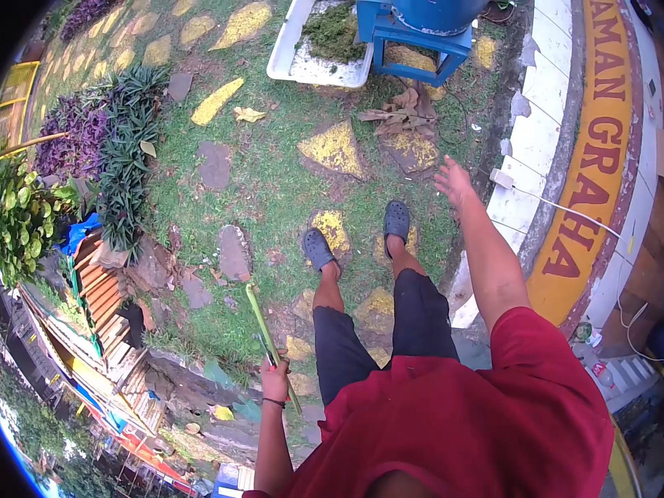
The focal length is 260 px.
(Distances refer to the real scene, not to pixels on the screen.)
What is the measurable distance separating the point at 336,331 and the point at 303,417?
67.88 inches

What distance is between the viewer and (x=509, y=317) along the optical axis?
0.26 m

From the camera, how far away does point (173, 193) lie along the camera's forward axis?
49.67 inches

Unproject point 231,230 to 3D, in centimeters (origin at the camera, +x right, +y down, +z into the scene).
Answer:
(-54.6, -10.0, 130.2)

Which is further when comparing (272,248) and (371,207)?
(272,248)

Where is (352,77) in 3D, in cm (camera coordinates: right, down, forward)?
(7.6, -78.3, 97.4)

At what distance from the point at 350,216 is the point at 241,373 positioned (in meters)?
1.44

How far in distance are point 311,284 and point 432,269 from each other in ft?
2.10

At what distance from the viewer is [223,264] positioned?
142.8 centimetres

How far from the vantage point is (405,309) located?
656 mm

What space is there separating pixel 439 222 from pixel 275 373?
1030mm

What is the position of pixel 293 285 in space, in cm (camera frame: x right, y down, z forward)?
(-20.5, 19.5, 133.8)

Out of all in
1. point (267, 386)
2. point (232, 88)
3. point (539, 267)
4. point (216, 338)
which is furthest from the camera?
point (216, 338)

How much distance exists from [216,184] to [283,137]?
44.9cm

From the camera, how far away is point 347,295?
1345mm

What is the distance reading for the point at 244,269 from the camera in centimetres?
140.2

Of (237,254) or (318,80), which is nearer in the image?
(318,80)

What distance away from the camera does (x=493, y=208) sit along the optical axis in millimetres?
968

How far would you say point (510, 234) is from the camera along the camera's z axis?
101.3 cm

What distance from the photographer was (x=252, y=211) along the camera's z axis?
4.171 feet

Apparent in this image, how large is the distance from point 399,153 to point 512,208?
591mm

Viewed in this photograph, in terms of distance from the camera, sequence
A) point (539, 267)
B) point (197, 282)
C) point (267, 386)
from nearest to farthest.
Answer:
point (267, 386) < point (539, 267) < point (197, 282)

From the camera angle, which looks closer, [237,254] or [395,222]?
[395,222]
